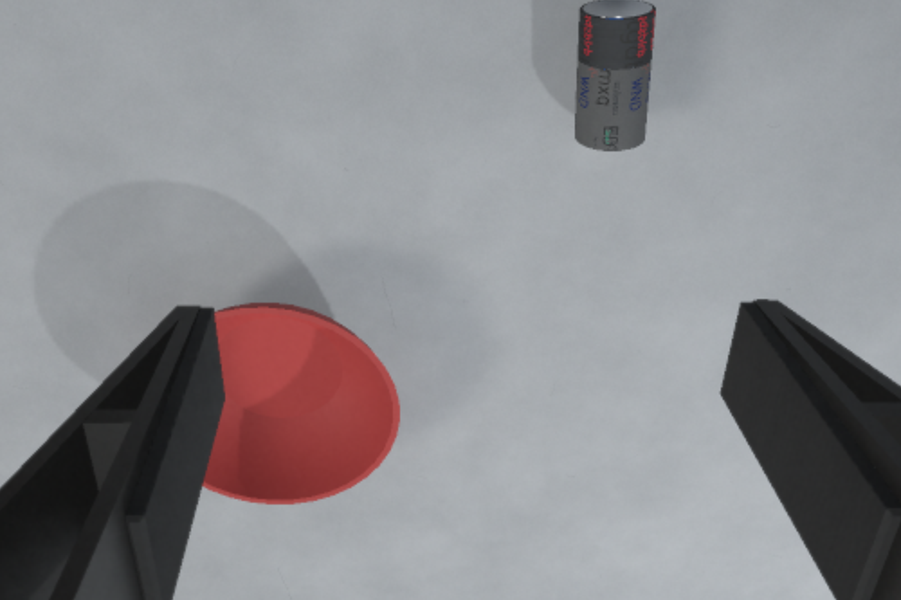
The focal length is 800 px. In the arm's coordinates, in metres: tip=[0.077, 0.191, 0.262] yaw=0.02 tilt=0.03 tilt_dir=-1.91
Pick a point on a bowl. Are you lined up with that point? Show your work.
Bowl: at (298, 406)
Going straight down, the gripper lands at: (426, 3)
Gap right in the image ≈ -0.059 m
Gap up in the image ≈ -0.192 m
Image right, in the arm's axes = (cos(yaw), sin(yaw)) = (cos(0.02), sin(0.02)) = (1.000, 0.020)
Image up, in the arm's axes = (-sin(yaw), cos(yaw)) = (-0.020, 1.000)
Move = gap right × image right + gap up × image up = -0.059 × (1.000, 0.020) + (-0.192) × (-0.020, 1.000) = (-0.055, -0.193) m
New position = tip + move = (0.077, 0.191) + (-0.055, -0.193) = (0.022, -0.002) m
Distance to move = √((-0.055)² + (-0.193)²) = 0.201 m
Lined up (within 0.02 m)? 0.201 ≥ 0.02, so no
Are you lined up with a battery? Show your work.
Battery: at (613, 72)
Going straight down, the gripper lands at: (426, 3)
Gap right in the image ≈ 0.066 m
Gap up in the image ≈ -0.018 m
Image right, in the arm's axes = (cos(yaw), sin(yaw)) = (cos(0.02), sin(0.02)) = (1.000, 0.020)
Image up, in the arm's axes = (-sin(yaw), cos(yaw)) = (-0.020, 1.000)
Move = gap right × image right + gap up × image up = 0.066 × (1.000, 0.020) + (-0.018) × (-0.020, 1.000) = (0.066, -0.017) m
New position = tip + move = (0.077, 0.191) + (0.066, -0.017) = (0.143, 0.174) m
Distance to move = √(0.066² + (-0.017)²) = 0.068 m
Lined up (within 0.02 m)? 0.068 ≥ 0.02, so no
